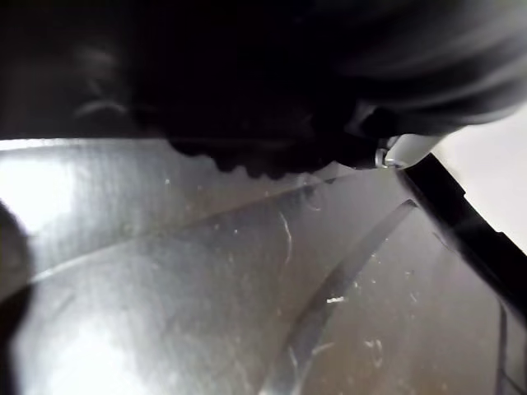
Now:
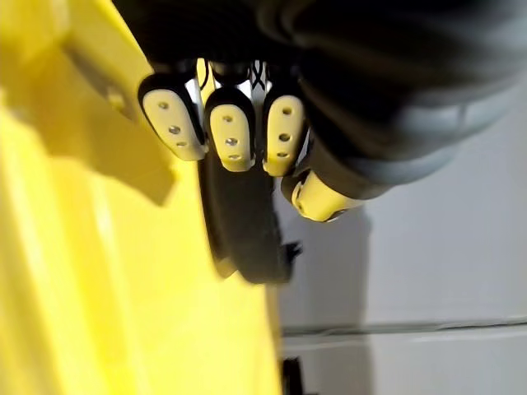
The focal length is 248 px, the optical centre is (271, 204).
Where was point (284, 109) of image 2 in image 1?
moved
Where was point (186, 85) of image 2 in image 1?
moved
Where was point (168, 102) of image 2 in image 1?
moved
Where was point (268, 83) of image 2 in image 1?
moved
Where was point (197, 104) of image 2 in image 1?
moved
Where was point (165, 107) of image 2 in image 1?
moved
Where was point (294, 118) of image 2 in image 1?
moved
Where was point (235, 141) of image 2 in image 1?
moved
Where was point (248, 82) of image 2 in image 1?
moved
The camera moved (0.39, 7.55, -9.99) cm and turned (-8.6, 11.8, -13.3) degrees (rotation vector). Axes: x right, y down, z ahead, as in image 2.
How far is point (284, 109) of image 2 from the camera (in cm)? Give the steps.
In image 1: it moved, so can't triangulate
Depth: about 8.0 cm
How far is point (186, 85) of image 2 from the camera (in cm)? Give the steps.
In image 1: it moved, so can't triangulate
Depth: about 8.1 cm
